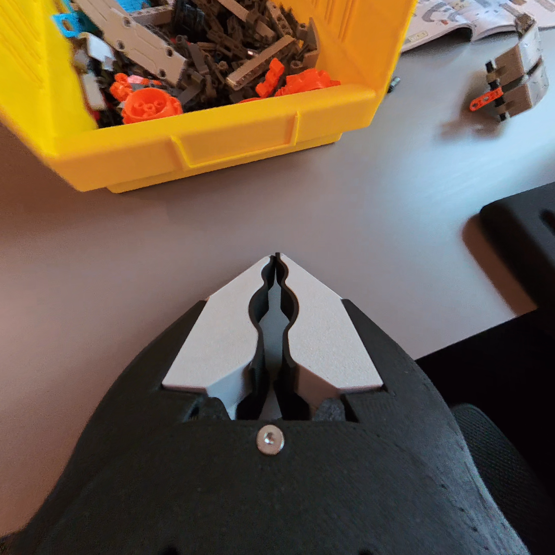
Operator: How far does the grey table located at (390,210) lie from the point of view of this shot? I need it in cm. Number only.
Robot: 18.4
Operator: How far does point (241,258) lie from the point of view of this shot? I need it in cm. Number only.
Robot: 16.2
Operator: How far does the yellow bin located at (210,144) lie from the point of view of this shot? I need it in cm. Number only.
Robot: 14.1
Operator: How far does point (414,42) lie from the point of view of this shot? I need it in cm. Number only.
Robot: 25.7
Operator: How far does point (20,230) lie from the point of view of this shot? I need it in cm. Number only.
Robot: 15.8
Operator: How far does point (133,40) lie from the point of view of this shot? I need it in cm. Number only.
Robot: 18.0
